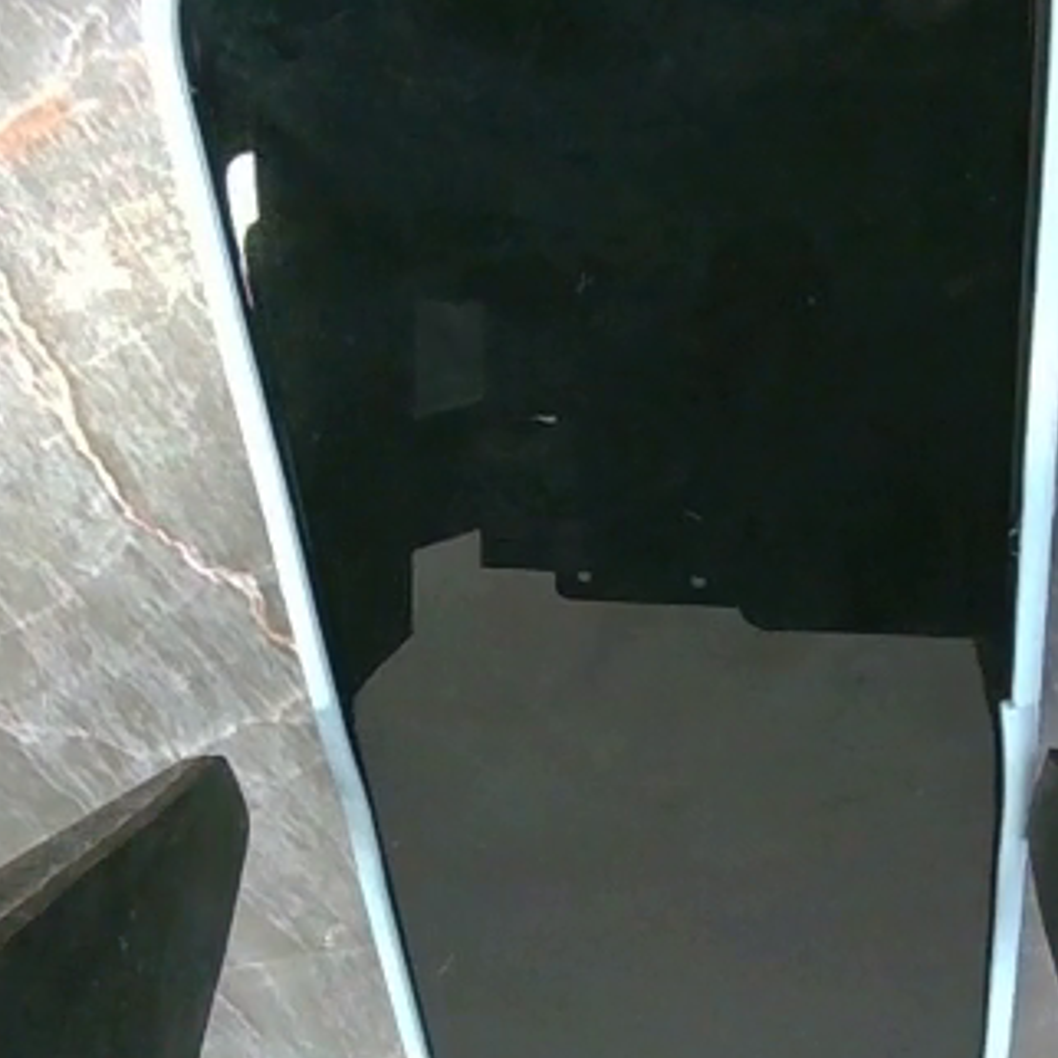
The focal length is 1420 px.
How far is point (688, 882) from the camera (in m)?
0.171
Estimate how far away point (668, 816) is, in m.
0.165
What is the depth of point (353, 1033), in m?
0.197
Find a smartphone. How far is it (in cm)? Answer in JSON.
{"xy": [622, 93], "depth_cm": 12.2}
